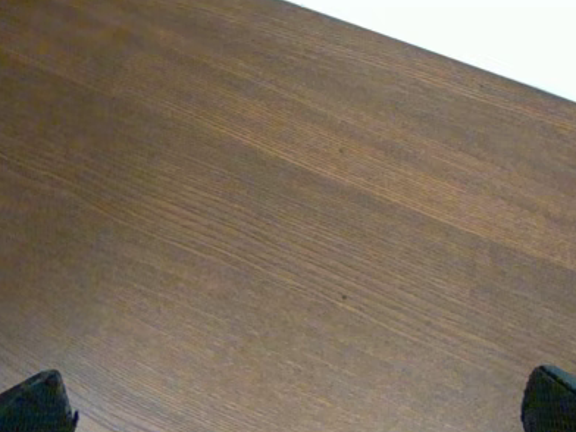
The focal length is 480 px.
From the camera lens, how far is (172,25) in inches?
18.24

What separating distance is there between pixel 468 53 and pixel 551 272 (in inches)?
8.13

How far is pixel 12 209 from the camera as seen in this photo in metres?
0.43

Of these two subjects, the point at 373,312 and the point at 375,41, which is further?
the point at 375,41

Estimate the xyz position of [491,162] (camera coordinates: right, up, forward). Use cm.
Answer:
(18.1, 4.8, 41.9)

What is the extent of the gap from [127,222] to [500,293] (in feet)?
1.08

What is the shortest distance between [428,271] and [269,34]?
26.3 centimetres

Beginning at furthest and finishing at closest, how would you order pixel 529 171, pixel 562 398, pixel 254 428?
1. pixel 529 171
2. pixel 254 428
3. pixel 562 398

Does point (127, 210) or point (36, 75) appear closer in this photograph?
point (127, 210)

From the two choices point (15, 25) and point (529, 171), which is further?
point (15, 25)

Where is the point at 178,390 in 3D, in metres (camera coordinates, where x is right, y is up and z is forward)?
(-0.091, -0.145, 0.395)

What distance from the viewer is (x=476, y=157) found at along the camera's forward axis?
0.42m

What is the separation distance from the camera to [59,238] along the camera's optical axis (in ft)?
1.40

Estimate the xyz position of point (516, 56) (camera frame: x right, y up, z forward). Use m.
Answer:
(0.196, 0.136, 0.403)

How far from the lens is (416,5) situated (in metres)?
0.39

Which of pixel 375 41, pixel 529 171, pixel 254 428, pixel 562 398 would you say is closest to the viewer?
pixel 562 398

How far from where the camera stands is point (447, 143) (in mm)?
425

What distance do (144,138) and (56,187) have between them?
9.0cm

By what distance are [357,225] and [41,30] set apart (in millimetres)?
358

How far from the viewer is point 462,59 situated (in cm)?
43.7

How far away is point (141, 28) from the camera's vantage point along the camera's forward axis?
464 mm

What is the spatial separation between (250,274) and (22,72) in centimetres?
29.3

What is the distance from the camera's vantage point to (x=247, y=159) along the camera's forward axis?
1.417 feet
